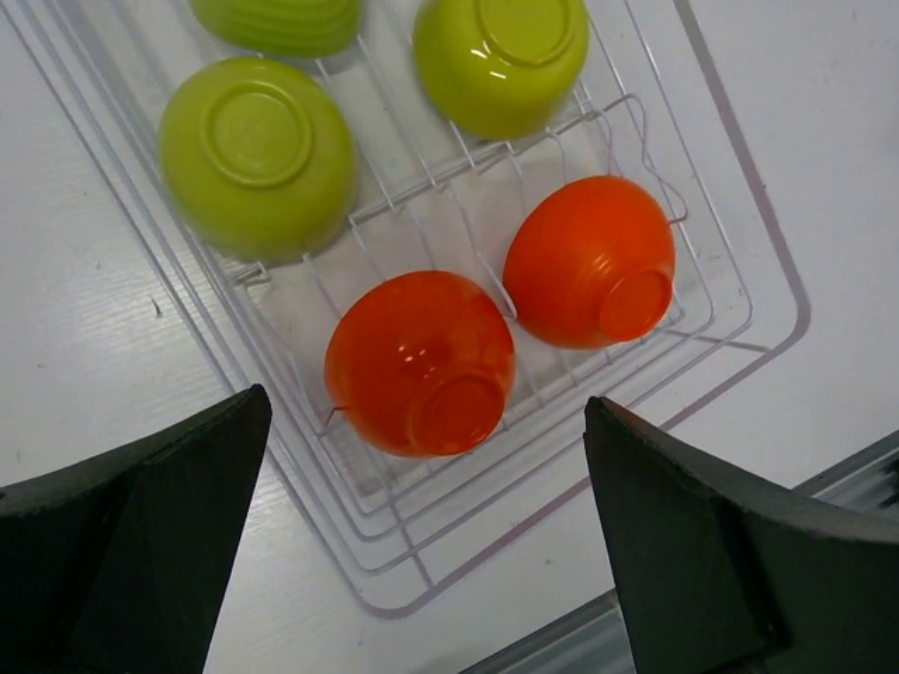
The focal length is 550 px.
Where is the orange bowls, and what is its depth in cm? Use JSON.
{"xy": [422, 362], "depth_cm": 27.1}
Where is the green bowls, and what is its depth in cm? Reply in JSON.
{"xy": [257, 155], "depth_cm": 26.6}
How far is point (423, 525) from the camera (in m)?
0.380
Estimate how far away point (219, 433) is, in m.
0.119
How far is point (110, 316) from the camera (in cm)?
32.2
